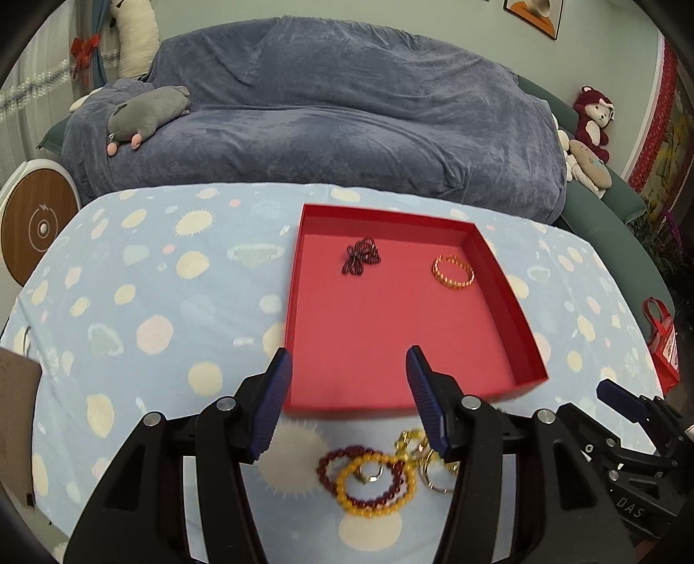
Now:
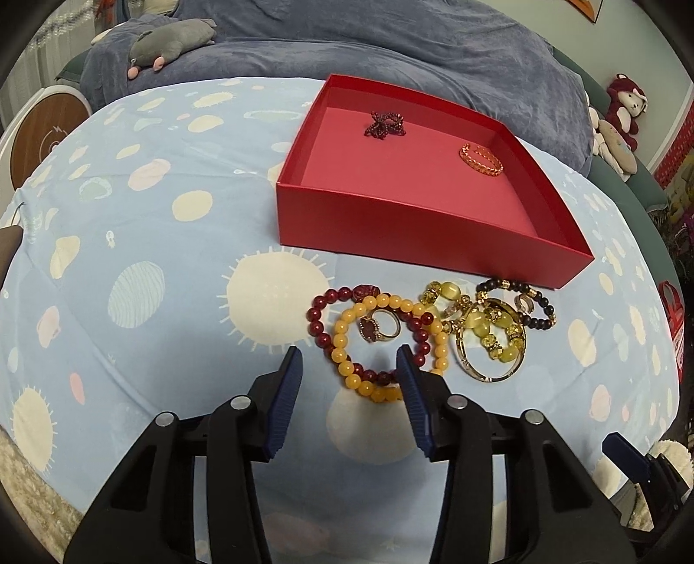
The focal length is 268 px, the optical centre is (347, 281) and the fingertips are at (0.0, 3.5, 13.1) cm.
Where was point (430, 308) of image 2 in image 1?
[402, 455]
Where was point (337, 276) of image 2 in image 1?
[333, 440]
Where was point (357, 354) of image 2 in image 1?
[353, 493]
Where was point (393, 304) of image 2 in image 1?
[375, 459]
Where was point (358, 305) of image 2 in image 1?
[350, 464]
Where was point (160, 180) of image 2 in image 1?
[168, 346]
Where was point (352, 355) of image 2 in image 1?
[350, 494]
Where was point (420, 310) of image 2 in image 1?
[395, 459]
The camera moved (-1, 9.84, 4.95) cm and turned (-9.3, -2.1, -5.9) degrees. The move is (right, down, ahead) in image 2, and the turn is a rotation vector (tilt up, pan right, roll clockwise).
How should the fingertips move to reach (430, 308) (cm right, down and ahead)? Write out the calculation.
In image 1: (402, 455)
Lens distortion: too large to triangulate
Estimated depth ~ 15.0 cm
Right of the camera ~ 4.8 cm
Down from the camera ~ 1.6 cm
Offset = (right, down, depth) - fingertips = (4.8, 1.6, 15.0) - (0.0, 3.5, 13.1) = (4.8, -1.9, 1.9) cm
Between the fingers? no
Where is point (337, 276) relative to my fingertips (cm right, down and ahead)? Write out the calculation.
In image 1: (333, 440)
Lens distortion: too large to triangulate
Estimated depth ~ 16.0 cm
Right of the camera = (x - centre x) * depth / focal length = (337 - 347) * 16.0 / 268 = -0.6 cm
Down from the camera = (y - centre y) * depth / focal length = (276 - 281) * 16.0 / 268 = -0.3 cm
Offset = (right, down, depth) - fingertips = (-0.6, -0.3, 16.0) - (0.0, 3.5, 13.1) = (-0.6, -3.8, 2.9) cm
Between the fingers? no
